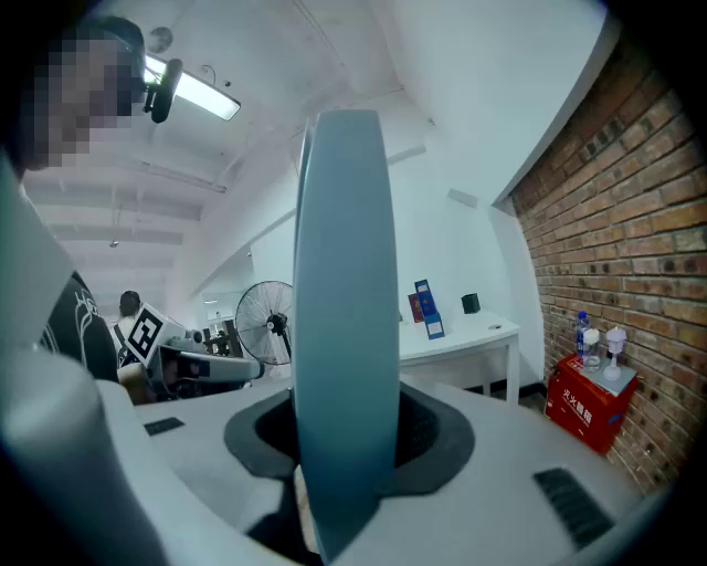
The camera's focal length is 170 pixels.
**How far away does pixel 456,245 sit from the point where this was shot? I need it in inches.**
Roughly 43.3 in.

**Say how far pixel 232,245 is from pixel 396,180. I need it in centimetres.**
Roughly 226.1 cm.

